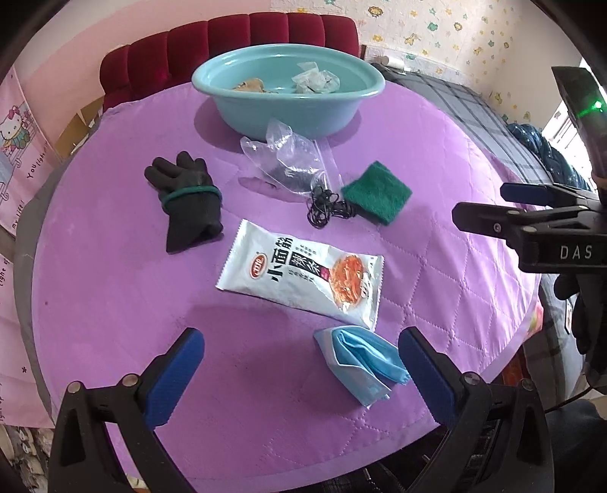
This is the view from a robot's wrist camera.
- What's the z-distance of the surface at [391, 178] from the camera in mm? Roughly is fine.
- Around 251 millimeters.
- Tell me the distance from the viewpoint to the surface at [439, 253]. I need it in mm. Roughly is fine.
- Around 233 millimeters.
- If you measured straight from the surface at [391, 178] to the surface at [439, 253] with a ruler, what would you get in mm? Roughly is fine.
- Around 106 millimeters.
